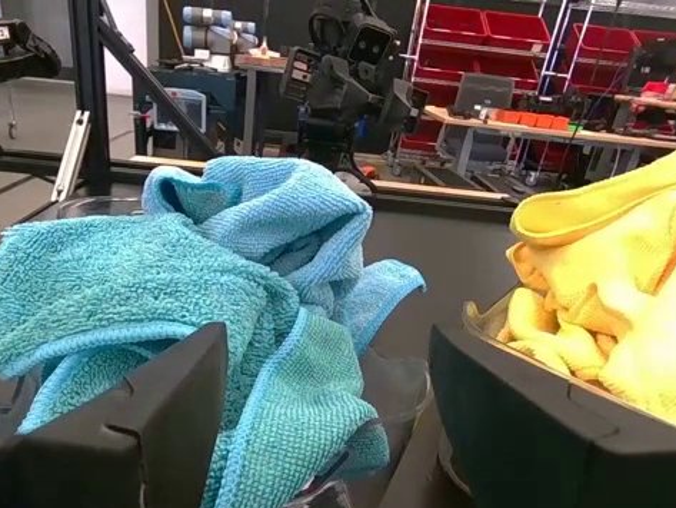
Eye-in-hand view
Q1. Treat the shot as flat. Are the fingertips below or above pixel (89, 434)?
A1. above

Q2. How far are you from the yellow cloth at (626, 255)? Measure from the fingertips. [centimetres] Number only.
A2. 24.4

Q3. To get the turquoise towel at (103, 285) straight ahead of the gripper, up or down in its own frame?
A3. down

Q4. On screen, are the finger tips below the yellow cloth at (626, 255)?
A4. yes

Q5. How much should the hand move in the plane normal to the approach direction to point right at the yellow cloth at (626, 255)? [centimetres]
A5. right: 18.5, down: 3.4

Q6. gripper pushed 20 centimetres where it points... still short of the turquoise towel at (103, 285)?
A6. no

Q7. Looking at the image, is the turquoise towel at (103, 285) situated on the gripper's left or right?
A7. left

